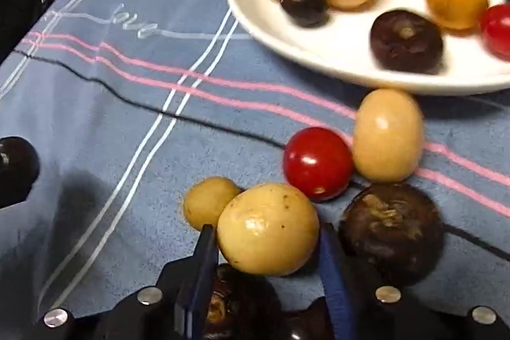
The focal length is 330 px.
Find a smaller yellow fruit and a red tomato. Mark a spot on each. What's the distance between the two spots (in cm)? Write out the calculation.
Smaller yellow fruit: pixel (211, 200), depth ≈ 13.9 cm
Red tomato: pixel (318, 164), depth ≈ 13.2 cm
Difference across the image ≈ 4.8 cm
Depth difference = 13.9 − 13.2 = 0.7 cm
Total distance = √(difference across the image² + depth difference²) = √(4.8² + 0.7²) = 4.9 cm
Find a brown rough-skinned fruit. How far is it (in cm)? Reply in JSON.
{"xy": [392, 232], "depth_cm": 11.1}
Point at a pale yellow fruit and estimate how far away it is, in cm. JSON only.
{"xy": [267, 229], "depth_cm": 10.9}
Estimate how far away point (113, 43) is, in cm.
26.5
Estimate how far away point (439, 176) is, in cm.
13.4
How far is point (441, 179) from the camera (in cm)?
13.3
